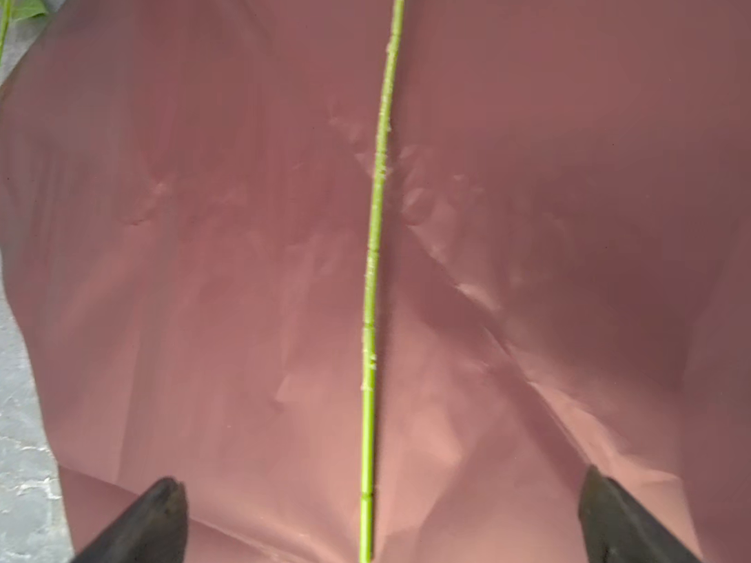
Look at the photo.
offset from gripper axis to the dark-red paper at pixel <718, 163>: 6.0 inches right, 0.9 inches up
distance camera to the dark-red paper at pixel <718, 163>: 8.1 inches
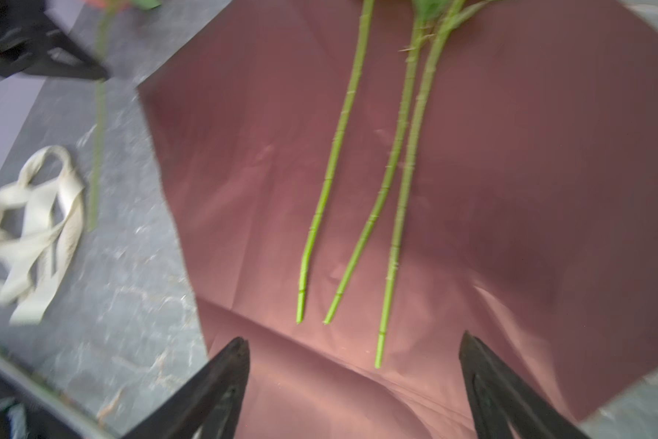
distance camera to the ribbon at pixel <71, 222>: 13.1 inches
